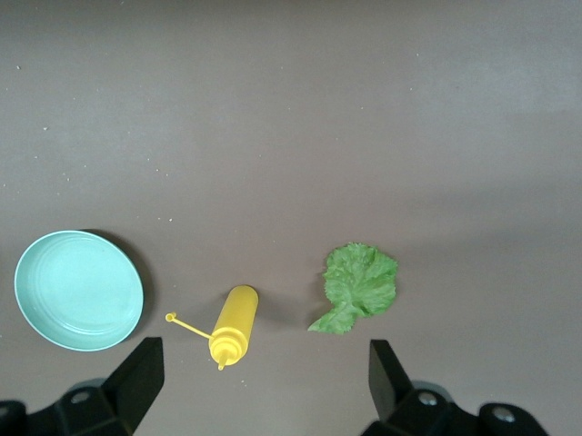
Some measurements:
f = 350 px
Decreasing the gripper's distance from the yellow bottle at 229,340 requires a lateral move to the left.
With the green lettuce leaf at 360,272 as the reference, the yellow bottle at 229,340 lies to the left in the picture.
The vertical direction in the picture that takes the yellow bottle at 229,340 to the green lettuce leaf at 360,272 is up.
